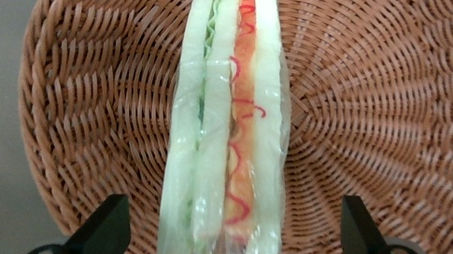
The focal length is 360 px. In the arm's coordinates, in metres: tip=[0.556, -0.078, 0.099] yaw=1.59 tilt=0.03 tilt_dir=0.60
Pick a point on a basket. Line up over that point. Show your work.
Basket: at (410, 43)
Spot straight below the gripper: (238, 201)
Error right in the picture ≈ 0.109 m
Error up in the picture ≈ 0.063 m
Picture right, in the arm's axes = (cos(yaw), sin(yaw)) = (cos(1.59), sin(1.59)) = (-0.019, 1.000)
Picture up, in the arm's axes = (-sin(yaw), cos(yaw)) = (-1.000, -0.019)
Move = error right * picture right + error up * picture up = 0.109 * (-0.019, 1.000) + 0.063 * (-1.000, -0.019) = (-0.065, 0.108) m
New position = tip + move = (0.556, -0.078) + (-0.065, 0.108) = (0.491, 0.030) m
Length of the move = sqrt((-0.065)^2 + 0.108^2) = 0.126 m
Lined up before the move (within 0.02 m)? 0.126 >= 0.02, so no
